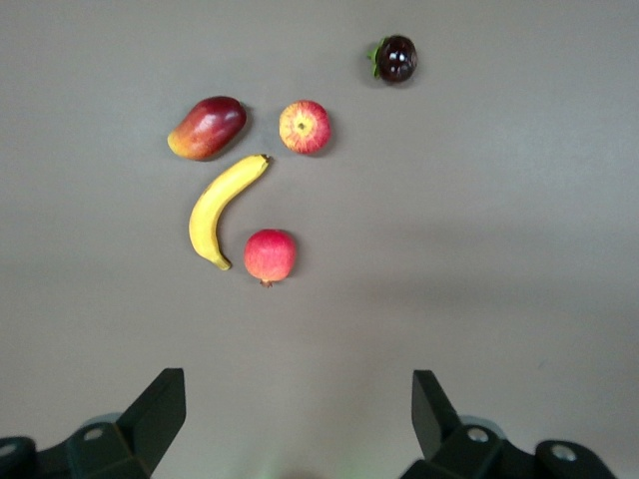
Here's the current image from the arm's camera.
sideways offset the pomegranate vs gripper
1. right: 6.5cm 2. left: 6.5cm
2
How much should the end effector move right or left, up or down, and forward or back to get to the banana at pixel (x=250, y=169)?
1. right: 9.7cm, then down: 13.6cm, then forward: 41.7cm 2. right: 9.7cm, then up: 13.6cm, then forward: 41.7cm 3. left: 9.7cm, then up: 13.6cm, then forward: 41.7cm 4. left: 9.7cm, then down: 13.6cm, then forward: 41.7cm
3
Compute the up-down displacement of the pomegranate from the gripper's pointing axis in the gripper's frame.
up: 1.9cm
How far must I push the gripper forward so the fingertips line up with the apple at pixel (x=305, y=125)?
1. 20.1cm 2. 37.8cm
2
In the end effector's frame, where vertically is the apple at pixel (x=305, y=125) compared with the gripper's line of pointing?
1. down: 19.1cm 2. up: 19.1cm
2
